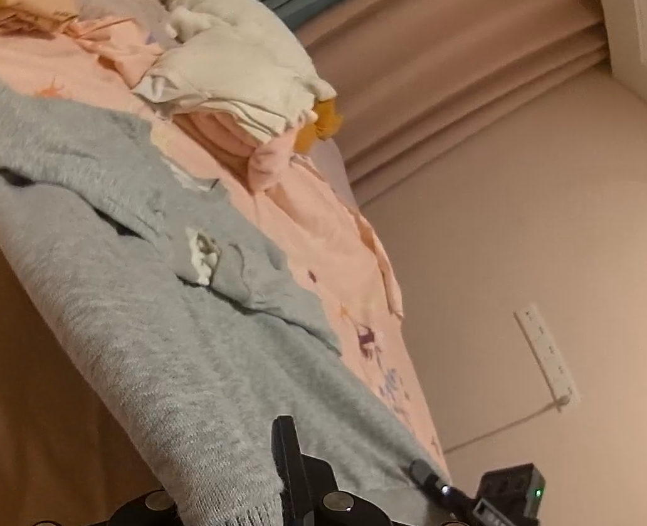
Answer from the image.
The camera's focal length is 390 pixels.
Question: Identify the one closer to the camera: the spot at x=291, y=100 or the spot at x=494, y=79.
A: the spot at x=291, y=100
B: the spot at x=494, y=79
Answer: A

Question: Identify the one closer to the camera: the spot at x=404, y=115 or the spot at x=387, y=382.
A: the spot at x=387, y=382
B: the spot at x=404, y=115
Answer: A

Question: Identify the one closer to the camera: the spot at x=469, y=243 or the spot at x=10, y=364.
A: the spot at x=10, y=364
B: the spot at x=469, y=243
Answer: A

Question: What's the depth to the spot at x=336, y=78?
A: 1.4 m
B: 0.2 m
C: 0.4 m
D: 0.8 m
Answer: A

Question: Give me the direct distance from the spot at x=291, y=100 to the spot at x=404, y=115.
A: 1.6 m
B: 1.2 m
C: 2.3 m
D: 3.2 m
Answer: B

